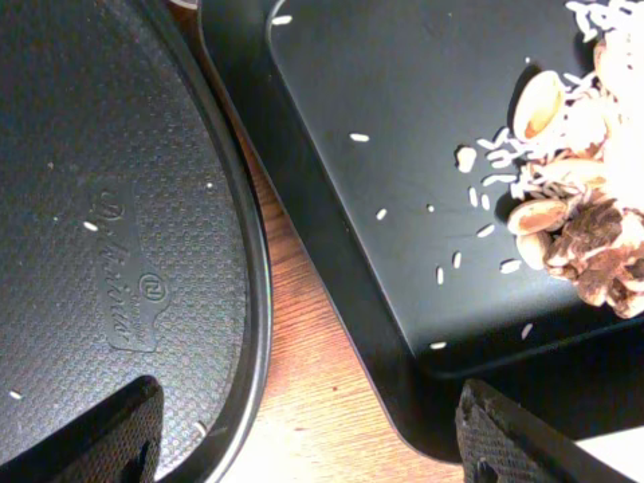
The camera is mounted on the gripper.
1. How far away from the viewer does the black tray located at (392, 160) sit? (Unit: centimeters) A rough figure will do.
Roughly 17 cm from the viewpoint.
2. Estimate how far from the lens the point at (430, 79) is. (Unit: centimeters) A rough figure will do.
I'd estimate 16 cm.
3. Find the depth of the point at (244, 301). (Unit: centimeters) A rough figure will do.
19 cm, roughly.
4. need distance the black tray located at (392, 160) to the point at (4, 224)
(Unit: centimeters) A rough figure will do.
They're about 18 cm apart.
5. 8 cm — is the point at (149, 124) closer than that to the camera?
no
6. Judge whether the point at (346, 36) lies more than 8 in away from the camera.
no
